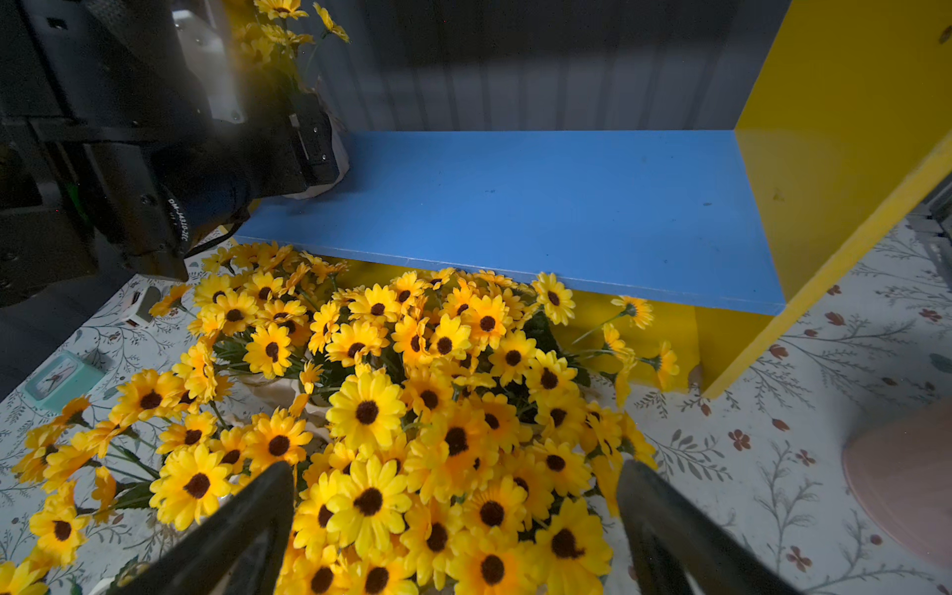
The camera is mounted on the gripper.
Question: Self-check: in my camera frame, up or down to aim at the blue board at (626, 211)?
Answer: Up

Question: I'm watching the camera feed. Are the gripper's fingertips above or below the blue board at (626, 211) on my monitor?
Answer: Below

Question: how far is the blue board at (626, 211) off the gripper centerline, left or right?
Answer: 5.5 inches right

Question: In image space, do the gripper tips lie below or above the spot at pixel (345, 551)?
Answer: Above

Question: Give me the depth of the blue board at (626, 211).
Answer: 11.4 inches

